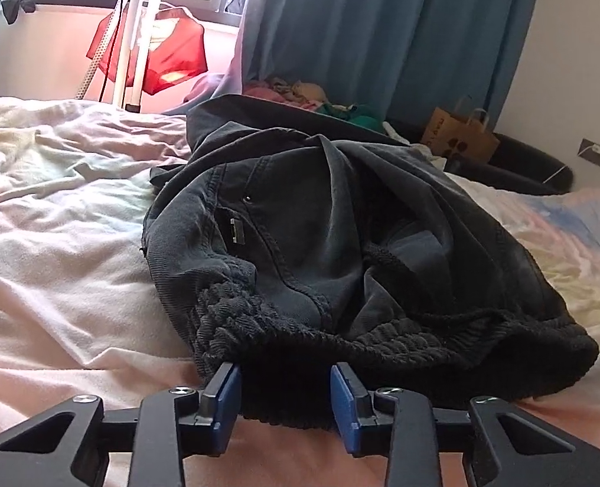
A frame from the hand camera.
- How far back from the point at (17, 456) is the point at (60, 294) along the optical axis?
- 204 millimetres.
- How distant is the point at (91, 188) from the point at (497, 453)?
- 451 millimetres.
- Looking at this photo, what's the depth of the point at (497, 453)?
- 68 millimetres.
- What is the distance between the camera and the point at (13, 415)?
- 162 millimetres.
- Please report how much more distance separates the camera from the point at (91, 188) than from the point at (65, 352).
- 208 millimetres.
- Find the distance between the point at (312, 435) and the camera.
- 217 millimetres.
